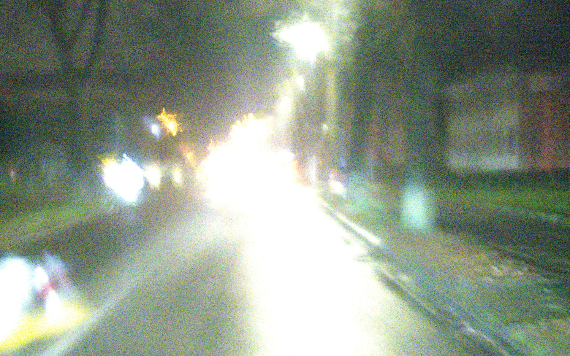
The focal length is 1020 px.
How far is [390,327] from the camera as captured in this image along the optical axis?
9134 mm

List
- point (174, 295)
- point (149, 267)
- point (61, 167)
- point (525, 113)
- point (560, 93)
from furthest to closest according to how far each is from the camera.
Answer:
point (525, 113)
point (560, 93)
point (149, 267)
point (174, 295)
point (61, 167)

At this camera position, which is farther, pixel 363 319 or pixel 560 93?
pixel 560 93

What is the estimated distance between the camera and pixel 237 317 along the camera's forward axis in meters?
9.49

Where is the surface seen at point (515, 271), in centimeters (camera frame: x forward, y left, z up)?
(1198, -274, -113)

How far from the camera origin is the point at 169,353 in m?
7.78

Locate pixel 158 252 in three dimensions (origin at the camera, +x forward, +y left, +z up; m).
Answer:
(15.96, 1.96, -1.23)

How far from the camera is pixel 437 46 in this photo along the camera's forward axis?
1834 cm

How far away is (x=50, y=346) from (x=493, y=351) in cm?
351

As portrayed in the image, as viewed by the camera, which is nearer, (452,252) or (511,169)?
(452,252)

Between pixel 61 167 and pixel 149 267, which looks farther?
pixel 149 267

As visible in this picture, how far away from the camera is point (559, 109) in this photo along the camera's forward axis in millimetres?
56059

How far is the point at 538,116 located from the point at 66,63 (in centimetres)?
3531

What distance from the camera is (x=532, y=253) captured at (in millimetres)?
14221

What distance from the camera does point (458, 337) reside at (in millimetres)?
8773

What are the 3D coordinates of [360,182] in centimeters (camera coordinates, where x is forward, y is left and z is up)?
(2875, -220, -23)

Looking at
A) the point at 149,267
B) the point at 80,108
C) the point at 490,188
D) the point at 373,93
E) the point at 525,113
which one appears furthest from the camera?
the point at 525,113

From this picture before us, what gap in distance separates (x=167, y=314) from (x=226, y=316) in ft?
1.92

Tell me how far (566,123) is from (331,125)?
20.7 metres

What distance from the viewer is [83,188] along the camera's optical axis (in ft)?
103

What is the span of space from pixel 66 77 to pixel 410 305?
2222 centimetres

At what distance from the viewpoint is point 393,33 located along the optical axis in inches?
1146

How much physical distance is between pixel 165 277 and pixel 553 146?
153 feet
